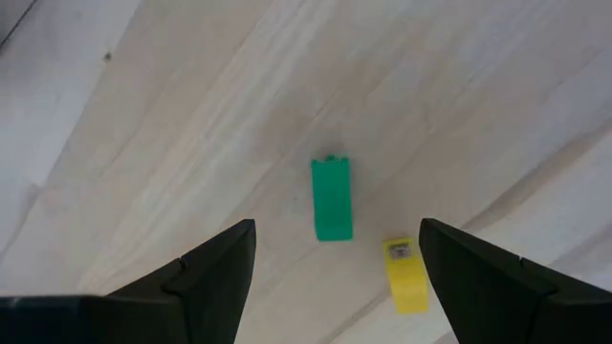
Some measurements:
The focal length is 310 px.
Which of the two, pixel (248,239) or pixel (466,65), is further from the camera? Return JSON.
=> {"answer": "pixel (466,65)"}
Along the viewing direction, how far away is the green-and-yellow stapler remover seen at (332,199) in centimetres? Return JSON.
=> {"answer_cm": 14.1}
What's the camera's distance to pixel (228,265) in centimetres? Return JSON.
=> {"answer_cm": 7.9}
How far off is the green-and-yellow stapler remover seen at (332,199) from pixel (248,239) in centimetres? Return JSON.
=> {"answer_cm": 5.6}
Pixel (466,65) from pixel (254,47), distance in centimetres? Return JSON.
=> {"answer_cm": 9.4}
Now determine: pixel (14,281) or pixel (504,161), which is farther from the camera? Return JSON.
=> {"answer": "pixel (14,281)"}
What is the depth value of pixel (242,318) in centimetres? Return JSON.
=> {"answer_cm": 20.5}
